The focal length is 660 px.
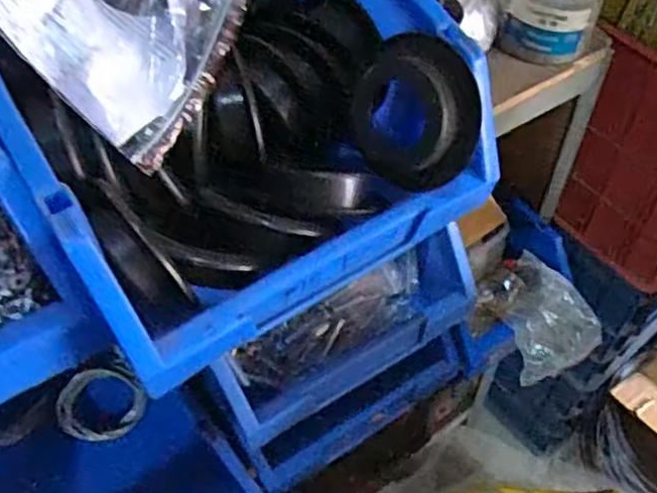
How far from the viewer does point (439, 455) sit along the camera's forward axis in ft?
4.762

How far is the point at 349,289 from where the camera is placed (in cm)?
75.8

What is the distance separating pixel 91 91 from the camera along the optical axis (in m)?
0.462

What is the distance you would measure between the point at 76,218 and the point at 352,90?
22.4 cm

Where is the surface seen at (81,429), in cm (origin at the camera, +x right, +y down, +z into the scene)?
(-32.0, 24.1, 91.6)

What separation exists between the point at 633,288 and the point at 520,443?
61.6 cm

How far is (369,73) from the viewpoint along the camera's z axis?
0.495 m

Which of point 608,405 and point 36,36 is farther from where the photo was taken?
point 608,405

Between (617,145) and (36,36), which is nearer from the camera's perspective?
(36,36)

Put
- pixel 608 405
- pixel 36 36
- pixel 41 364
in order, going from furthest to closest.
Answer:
1. pixel 608 405
2. pixel 36 36
3. pixel 41 364

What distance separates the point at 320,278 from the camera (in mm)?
473

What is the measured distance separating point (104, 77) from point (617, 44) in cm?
59.5

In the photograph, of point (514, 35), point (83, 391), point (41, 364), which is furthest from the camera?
point (83, 391)

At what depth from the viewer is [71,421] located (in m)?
0.916

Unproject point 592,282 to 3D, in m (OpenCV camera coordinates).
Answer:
(0.414, 0.057, 1.000)

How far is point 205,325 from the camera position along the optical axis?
42.7cm

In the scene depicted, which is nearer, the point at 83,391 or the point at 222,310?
the point at 222,310

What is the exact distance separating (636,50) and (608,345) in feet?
1.715

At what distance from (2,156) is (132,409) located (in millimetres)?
603

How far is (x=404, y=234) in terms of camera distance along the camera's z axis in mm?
496

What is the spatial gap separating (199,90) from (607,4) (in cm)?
53.4

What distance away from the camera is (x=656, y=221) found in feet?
2.762

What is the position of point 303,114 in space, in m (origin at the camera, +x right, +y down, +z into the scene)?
(-0.017, -0.097, 0.500)
